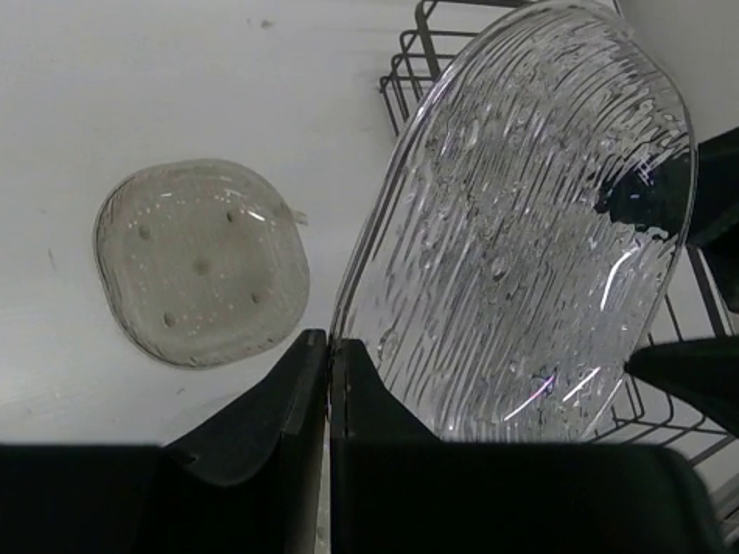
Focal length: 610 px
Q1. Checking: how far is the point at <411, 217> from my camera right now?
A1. about 16.2 centimetres

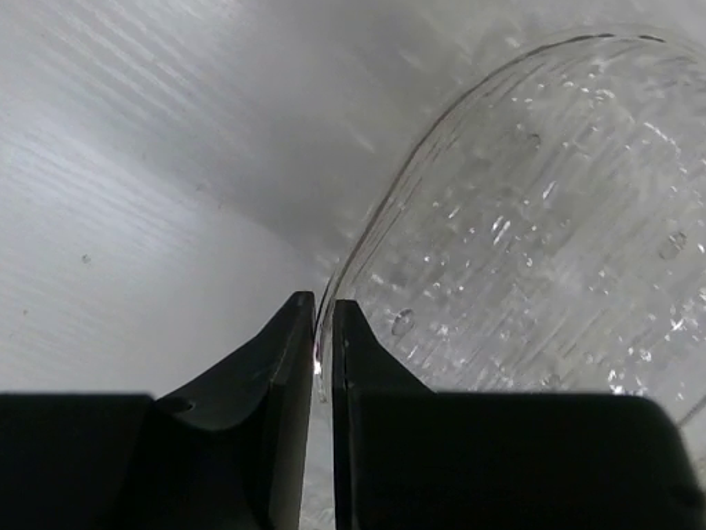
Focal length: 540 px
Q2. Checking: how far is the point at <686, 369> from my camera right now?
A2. about 20.4 centimetres

